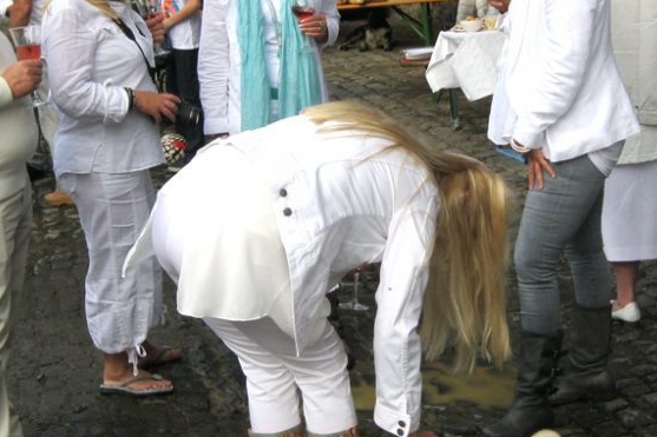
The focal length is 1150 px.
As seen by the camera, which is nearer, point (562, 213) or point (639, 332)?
point (562, 213)

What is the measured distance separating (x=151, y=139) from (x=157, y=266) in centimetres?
56

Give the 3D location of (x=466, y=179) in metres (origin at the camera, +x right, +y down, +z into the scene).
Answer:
(0.34, -0.09, 2.79)

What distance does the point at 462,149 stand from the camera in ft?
26.4

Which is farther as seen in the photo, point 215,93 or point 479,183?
point 215,93

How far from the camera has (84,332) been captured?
5.20 metres

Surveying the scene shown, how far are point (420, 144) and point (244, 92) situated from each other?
5.43 ft

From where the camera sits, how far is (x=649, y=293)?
5.04m

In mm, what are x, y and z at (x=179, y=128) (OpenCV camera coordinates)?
(-612, -371, 4764)

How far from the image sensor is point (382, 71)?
39.8 feet

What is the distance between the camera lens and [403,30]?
15323mm

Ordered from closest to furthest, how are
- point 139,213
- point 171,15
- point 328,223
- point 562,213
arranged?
point 328,223 < point 562,213 < point 139,213 < point 171,15

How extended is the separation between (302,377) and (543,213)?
3.50 ft

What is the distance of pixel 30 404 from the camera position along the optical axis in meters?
4.45

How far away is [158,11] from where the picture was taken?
876 centimetres

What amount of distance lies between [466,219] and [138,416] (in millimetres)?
1926

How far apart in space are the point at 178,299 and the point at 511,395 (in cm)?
188

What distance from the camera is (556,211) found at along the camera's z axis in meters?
3.54

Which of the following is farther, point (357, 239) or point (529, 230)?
point (529, 230)

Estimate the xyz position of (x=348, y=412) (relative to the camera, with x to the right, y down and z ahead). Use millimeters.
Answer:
(51, 490, 2916)

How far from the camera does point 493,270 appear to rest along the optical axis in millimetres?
2867

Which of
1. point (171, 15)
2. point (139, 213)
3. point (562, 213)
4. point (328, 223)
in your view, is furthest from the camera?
point (171, 15)

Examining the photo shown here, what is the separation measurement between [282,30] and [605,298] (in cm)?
156
